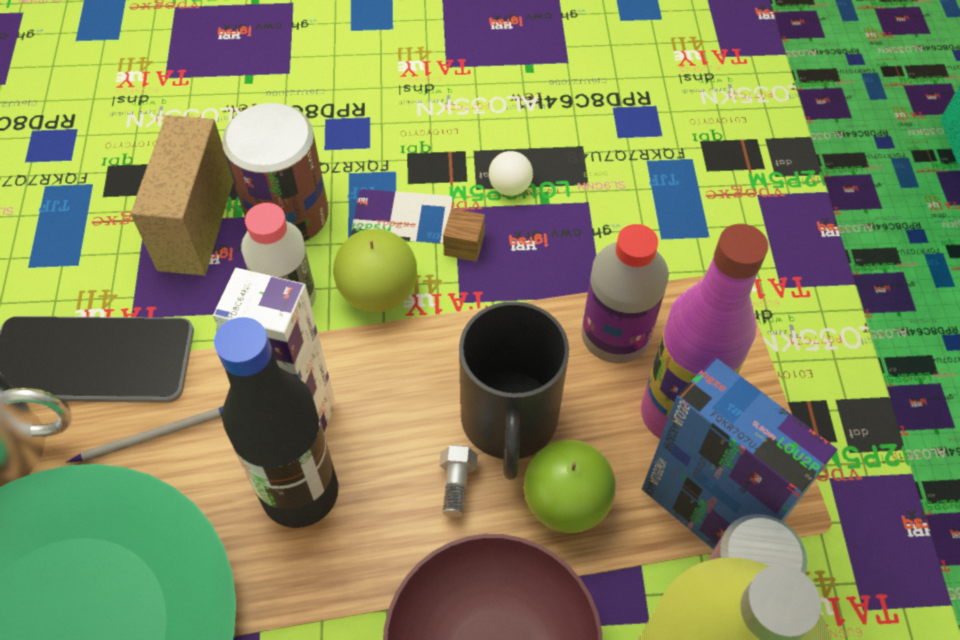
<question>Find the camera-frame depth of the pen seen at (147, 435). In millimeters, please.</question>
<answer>791 mm from the camera.</answer>
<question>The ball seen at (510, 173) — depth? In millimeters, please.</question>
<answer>It's 896 mm away.</answer>
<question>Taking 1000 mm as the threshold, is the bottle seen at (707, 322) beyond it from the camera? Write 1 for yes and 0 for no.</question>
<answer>0</answer>
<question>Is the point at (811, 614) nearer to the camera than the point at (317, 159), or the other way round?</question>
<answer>Should be the point at (811, 614).</answer>
